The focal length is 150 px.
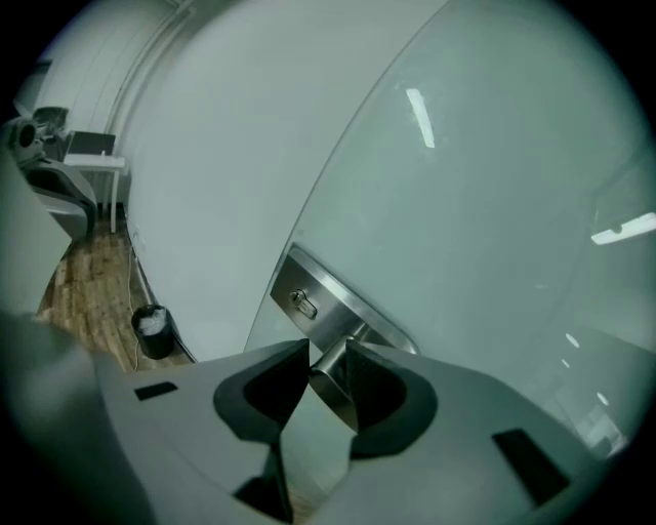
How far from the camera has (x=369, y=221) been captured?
0.146 meters

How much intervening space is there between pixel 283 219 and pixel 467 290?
0.713 feet

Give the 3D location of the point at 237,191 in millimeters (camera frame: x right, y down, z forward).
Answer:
(-135, -108, 202)

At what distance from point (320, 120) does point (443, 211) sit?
177mm

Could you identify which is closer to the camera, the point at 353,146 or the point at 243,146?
the point at 353,146

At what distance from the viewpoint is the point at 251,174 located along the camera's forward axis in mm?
191

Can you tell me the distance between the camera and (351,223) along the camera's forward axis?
6.06 inches

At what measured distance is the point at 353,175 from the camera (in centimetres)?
14.9

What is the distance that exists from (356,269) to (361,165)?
10.8cm

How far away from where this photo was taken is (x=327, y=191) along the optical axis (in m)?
0.164

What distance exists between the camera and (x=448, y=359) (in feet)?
0.393

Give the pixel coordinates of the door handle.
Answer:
[330, 370]

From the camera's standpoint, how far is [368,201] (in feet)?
0.473

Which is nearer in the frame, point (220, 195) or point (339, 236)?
point (339, 236)

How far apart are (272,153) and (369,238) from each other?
6.83 inches

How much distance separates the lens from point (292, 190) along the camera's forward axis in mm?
182

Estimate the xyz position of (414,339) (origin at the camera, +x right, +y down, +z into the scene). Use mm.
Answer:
(88, 77, 134)

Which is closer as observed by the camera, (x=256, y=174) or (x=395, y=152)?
(x=395, y=152)
